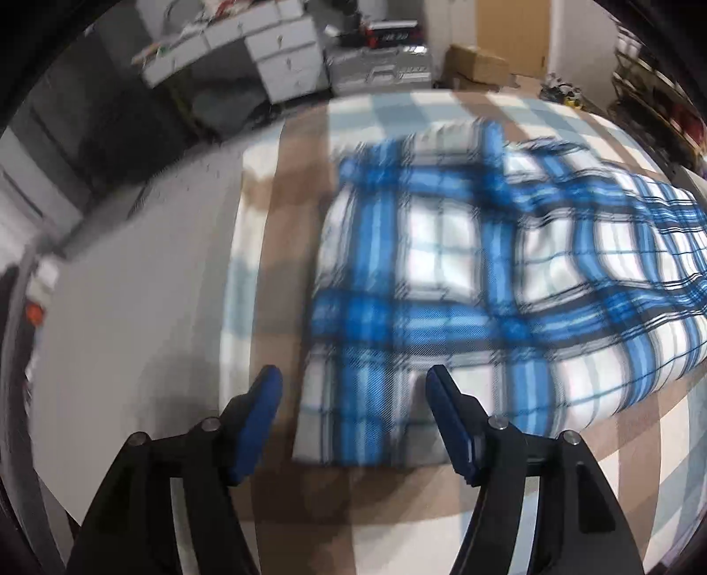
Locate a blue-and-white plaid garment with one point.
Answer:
[464, 283]

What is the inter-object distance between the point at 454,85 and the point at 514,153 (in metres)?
1.10

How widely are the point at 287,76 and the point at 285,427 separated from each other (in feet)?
4.69

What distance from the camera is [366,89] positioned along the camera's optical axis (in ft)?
2.93

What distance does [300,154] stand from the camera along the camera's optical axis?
0.901 ft

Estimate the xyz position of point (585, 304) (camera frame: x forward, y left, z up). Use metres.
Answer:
(0.148, -0.171, -0.004)

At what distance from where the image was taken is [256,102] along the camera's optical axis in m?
1.06

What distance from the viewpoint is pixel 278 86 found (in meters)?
0.99

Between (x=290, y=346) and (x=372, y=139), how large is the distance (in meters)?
0.25

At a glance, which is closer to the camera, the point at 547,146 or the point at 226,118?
the point at 547,146

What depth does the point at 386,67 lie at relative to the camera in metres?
0.80

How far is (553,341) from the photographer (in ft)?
0.48

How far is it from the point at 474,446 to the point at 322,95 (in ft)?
4.88

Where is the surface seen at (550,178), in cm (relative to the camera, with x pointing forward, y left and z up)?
(19.4, -19.1, 11.8)

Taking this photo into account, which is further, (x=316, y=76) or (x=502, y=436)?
(x=316, y=76)

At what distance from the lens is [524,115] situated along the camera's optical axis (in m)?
0.29

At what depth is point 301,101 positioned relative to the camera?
3.595 feet

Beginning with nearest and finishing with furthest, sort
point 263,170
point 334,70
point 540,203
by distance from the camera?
point 540,203 → point 263,170 → point 334,70

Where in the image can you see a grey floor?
(132, 283)
